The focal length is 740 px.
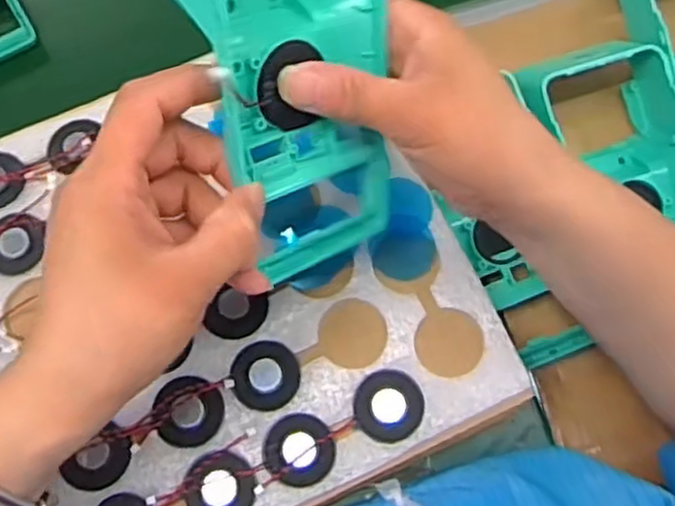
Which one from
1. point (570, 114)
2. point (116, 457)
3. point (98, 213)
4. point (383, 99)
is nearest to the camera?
point (98, 213)

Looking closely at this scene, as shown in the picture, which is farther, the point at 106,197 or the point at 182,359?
the point at 182,359

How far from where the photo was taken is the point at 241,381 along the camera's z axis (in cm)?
36.5

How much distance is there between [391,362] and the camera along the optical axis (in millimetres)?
366

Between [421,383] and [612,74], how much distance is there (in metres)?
0.266

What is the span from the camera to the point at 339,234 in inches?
13.44

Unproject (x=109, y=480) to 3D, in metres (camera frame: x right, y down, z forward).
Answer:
(-0.109, 0.108, 0.351)

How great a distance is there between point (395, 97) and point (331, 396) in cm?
15.1

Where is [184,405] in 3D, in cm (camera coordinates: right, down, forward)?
(-7.5, 7.4, 35.9)

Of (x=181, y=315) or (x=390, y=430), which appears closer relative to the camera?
(x=181, y=315)

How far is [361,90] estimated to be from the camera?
0.962ft

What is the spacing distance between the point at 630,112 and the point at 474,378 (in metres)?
0.234

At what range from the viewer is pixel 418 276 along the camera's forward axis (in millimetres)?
384

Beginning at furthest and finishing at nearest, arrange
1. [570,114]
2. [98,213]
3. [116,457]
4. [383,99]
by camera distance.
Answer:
[570,114] → [116,457] → [383,99] → [98,213]

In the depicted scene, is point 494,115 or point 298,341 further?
point 298,341

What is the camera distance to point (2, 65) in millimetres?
535

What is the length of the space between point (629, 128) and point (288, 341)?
0.919 ft

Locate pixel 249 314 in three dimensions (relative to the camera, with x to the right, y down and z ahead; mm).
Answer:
(-45, 31, 374)

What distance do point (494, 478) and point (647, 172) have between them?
23.0 cm

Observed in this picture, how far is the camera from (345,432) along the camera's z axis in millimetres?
360

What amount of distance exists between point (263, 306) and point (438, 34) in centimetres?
16.0

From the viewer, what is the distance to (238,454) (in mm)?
354

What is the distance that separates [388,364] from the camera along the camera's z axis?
1.199ft
